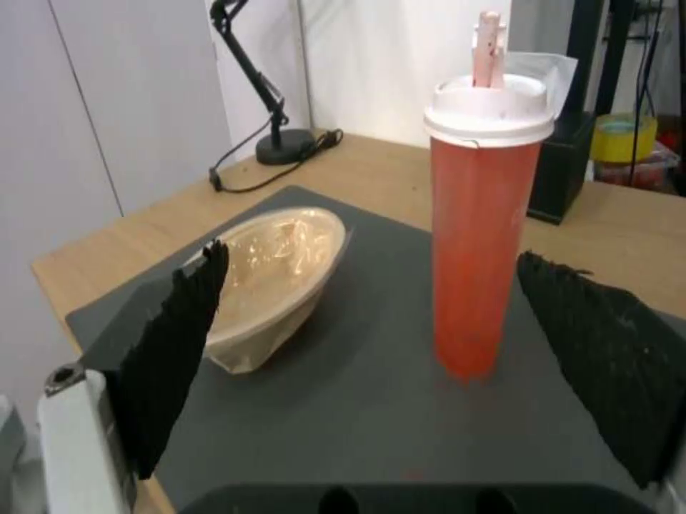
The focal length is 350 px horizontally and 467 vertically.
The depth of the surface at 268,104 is 0.811 m.
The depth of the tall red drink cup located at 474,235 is 0.251 m.
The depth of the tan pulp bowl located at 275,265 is 0.425 m.
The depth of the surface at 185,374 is 0.092 m.
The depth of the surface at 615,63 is 1.015 m.
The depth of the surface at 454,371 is 0.318 m.
